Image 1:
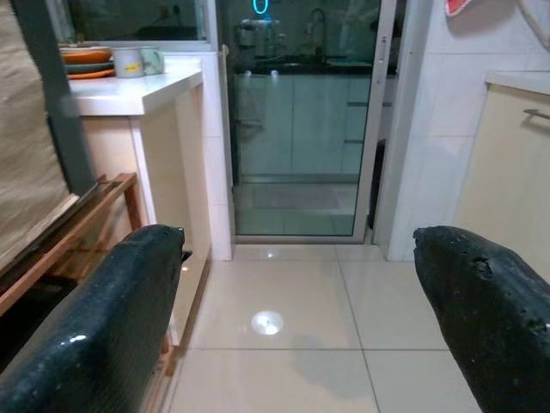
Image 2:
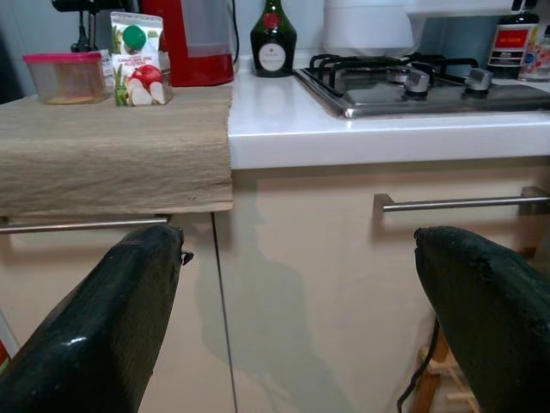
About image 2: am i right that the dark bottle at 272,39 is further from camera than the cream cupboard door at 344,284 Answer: yep
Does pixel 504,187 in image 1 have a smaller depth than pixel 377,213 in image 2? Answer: nope
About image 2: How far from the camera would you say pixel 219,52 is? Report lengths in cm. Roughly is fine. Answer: 63
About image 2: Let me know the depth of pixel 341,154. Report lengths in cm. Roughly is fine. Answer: 34
